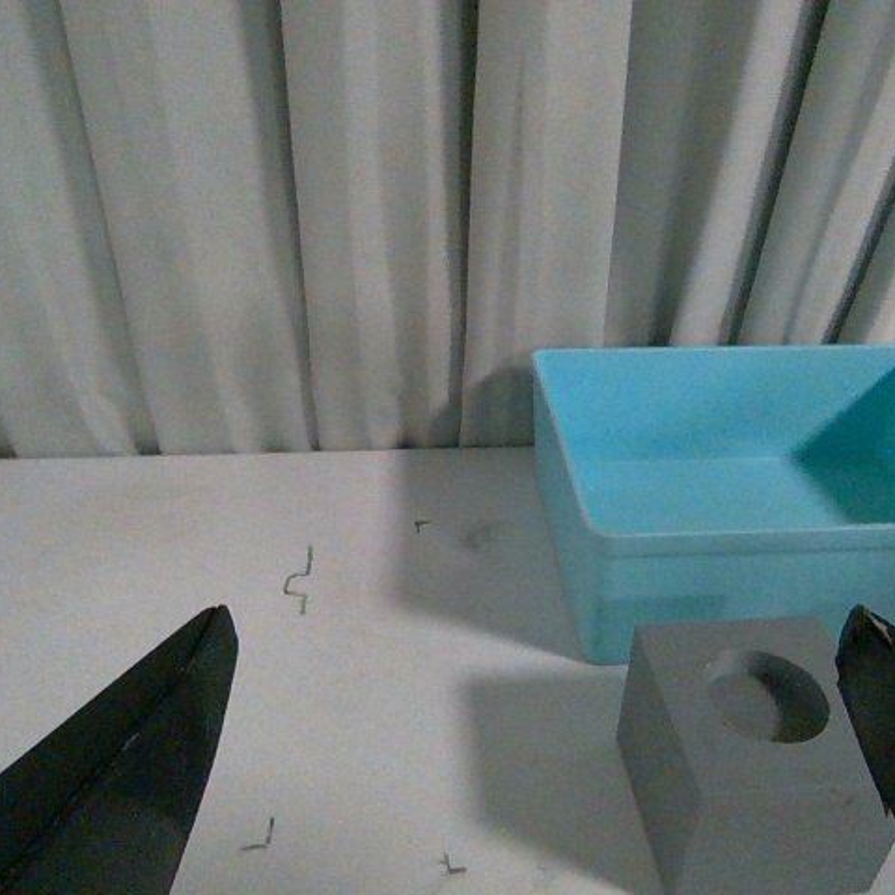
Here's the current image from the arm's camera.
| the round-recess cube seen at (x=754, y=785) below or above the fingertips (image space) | below |
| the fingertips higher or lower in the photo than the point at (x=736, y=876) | higher |
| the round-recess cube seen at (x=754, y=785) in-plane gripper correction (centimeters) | right: 10.1, then down: 17.1 |
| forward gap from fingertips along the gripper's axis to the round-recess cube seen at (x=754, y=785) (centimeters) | 9.8 |
